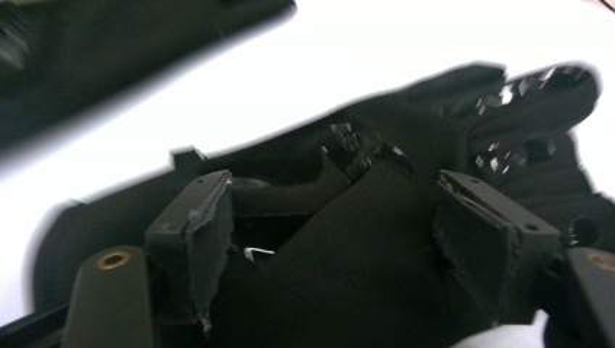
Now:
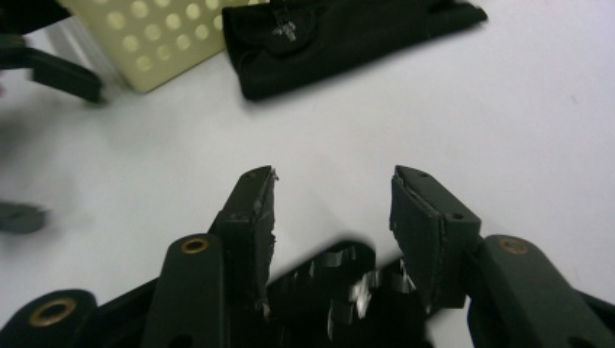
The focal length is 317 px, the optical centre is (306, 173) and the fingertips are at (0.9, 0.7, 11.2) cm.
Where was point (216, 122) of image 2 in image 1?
out of view
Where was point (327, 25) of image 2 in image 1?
[74, 37]
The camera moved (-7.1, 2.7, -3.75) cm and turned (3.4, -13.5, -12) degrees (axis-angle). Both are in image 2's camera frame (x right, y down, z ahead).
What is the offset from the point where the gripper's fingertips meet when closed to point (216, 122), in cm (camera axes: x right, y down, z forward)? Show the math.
Match in image 1: out of view, so can't triangulate
Depth ~ 20.4 cm
Right of the camera = (x - centre x) * depth / focal length = (216 - 306) * 20.4 / 317 = -5.8 cm
Down from the camera = (y - centre y) * depth / focal length = (122 - 173) * 20.4 / 317 = -3.3 cm
Offset = (right, down, depth) - fingertips = (-5.8, -3.3, 20.4) - (0.9, 0.7, 11.2) = (-6.7, -4.0, 9.2) cm
Is that point where the fingertips would close? no
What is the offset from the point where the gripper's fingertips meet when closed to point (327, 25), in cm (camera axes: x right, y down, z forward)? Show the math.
Match in image 1: (74, 37)
Lens distortion: small
Without the rotation = (74, 37) rotated by (-3.4, 13.5, 12) degrees = (202, 41)
Disparity in x = 202 - 327 = -125 px
Pixels from centre = 202 - 306 = -104 px
Depth = (focal length * move right - pixels from centre * move ahead) / disparity = (317 * (-7.1) - (-104) * (-3.75)) / (-125) = (-2250.7 - 390) / (-125) = -2640.7 / (-125) = 21.1 cm
Right of the camera = (x - centre x) * depth / focal length = (327 - 306) * 21.1 / 317 = 1.4 cm
Down from the camera = (y - centre y) * depth / focal length = (25 - 173) * 21.1 / 317 = -9.9 cm
Offset = (right, down, depth) - fingertips = (1.4, -9.9, 21.1) - (0.9, 0.7, 11.2) = (0.5, -10.6, 9.9) cm
Is that point where the fingertips would close? no
